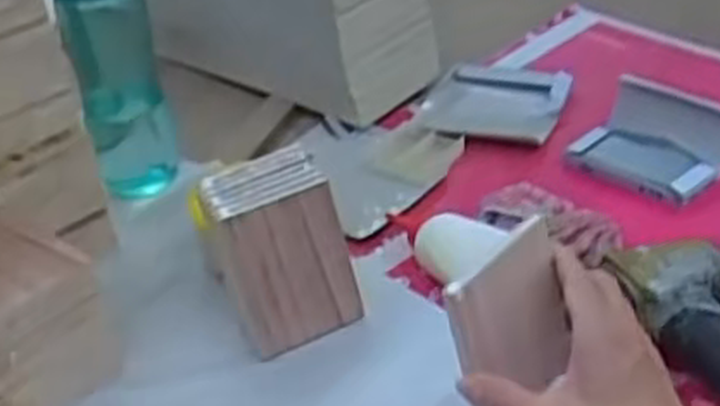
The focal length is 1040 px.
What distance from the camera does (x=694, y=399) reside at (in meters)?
0.704

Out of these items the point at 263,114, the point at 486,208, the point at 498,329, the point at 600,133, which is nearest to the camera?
the point at 498,329

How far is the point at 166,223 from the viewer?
887 mm

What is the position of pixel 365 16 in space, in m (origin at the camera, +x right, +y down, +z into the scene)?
(0.005, -0.178, 0.995)

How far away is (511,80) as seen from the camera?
3.594 ft

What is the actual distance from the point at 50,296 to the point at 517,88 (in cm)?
57.3

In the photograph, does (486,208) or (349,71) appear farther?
(349,71)

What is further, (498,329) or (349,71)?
(349,71)

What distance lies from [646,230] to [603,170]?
0.093 m

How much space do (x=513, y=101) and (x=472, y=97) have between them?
0.140ft

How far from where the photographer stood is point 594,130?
97.6cm

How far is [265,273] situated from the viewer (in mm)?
739

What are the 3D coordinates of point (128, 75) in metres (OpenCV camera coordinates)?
(-0.225, -0.124, 1.005)

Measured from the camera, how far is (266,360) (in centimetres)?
75.4

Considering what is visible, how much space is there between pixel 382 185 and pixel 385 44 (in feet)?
0.541

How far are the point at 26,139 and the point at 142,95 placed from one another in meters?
0.162

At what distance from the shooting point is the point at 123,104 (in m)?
0.903

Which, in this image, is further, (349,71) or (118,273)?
(349,71)

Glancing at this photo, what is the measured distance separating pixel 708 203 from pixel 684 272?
0.582 ft

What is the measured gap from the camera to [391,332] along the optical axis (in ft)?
2.523

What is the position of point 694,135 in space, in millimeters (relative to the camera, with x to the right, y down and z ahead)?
(298, -60, 934)

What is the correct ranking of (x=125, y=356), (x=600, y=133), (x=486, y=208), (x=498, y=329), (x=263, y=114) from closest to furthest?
(x=498, y=329) < (x=125, y=356) < (x=486, y=208) < (x=600, y=133) < (x=263, y=114)

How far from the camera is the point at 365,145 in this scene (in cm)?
100.2
